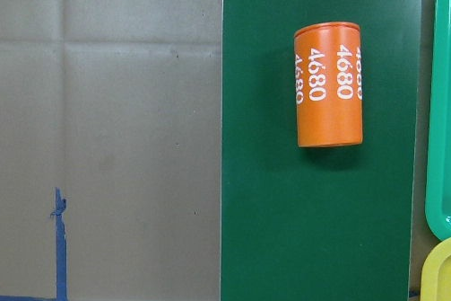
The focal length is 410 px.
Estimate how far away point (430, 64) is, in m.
0.374
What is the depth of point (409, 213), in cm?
32.2
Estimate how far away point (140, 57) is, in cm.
38.8
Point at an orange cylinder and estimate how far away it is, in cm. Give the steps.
Pixel: (328, 48)
Edges: (327, 23), (330, 146)
Size in the image = √((330 - 327)² + (146 - 23)²) = 123 px
Real size ≈ 8.4 cm
Distance = focal length · real size / size in the image = 410 · 8.4 / 123 = 28.0 cm
